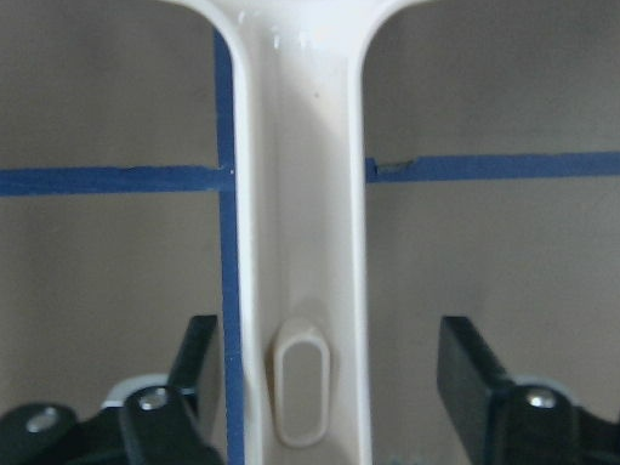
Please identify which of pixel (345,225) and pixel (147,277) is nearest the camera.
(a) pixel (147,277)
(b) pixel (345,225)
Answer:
b
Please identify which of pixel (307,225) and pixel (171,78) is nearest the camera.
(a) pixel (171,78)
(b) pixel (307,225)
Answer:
b
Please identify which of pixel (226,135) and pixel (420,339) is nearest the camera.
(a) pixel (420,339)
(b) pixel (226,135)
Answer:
b
